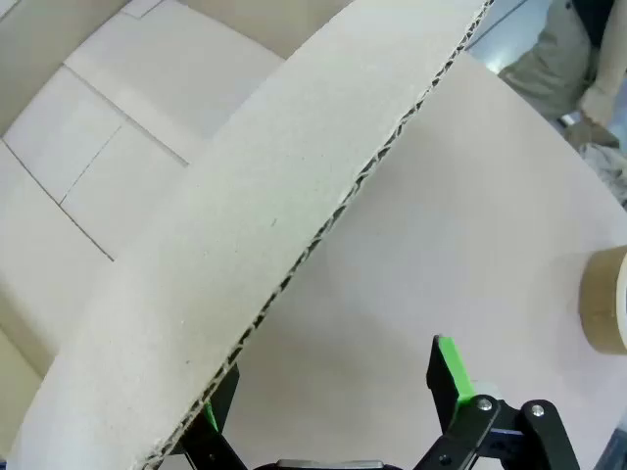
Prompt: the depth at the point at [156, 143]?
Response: About 25.4 centimeters.

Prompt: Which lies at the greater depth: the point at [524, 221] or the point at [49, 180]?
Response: The point at [524, 221].

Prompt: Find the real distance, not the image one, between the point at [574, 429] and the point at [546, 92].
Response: About 83.1 centimeters.

